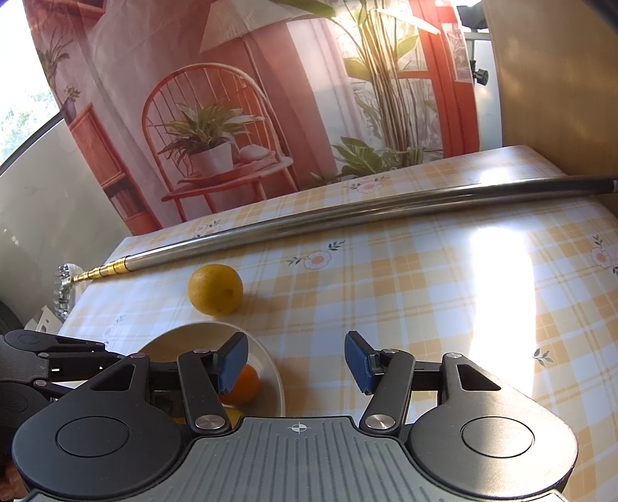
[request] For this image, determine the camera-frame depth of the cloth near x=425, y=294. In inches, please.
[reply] 9.3in
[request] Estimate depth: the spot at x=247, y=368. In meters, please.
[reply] 0.210m
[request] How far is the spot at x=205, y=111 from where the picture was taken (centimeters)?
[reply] 65.6cm
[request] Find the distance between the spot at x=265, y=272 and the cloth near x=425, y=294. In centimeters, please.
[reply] 18.2cm
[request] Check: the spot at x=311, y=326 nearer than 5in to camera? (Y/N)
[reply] N
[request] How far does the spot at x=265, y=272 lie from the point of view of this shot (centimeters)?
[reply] 33.8cm
